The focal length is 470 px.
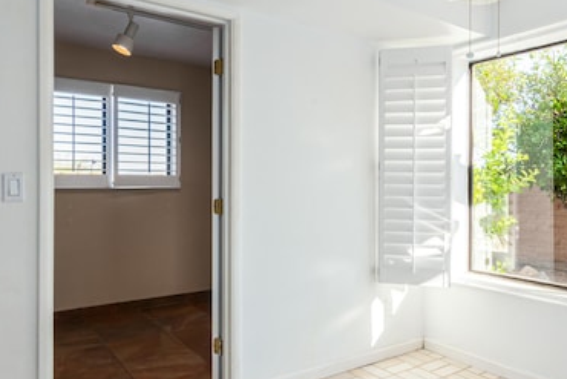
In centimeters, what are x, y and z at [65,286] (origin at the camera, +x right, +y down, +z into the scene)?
(-184, 82, 427)

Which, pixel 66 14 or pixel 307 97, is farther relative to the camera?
pixel 66 14

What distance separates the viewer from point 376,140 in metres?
3.20

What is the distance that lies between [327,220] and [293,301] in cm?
54

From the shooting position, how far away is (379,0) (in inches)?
95.8

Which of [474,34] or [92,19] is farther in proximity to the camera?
[92,19]

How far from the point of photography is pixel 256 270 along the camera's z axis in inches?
107

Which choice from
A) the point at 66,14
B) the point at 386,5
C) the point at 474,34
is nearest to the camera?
the point at 386,5

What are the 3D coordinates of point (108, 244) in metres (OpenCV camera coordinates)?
(-1.56, 0.49, 4.46)

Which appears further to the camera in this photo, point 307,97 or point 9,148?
point 307,97

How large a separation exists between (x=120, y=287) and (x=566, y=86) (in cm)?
397

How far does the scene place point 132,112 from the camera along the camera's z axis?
4494mm

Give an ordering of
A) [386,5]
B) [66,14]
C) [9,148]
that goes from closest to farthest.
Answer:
[9,148] → [386,5] → [66,14]

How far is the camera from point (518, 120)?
2.96 meters

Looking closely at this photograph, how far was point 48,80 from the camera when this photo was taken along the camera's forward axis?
2158 mm

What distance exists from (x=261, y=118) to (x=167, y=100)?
225 centimetres

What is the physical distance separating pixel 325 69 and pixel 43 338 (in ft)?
6.77

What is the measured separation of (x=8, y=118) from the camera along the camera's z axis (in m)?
2.09

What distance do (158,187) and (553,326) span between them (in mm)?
3528

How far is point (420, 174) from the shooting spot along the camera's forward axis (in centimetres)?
303

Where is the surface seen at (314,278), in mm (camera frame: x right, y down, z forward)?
(206, 551, 2945)

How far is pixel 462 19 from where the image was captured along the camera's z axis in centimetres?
278

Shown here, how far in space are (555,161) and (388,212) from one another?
42.4 inches
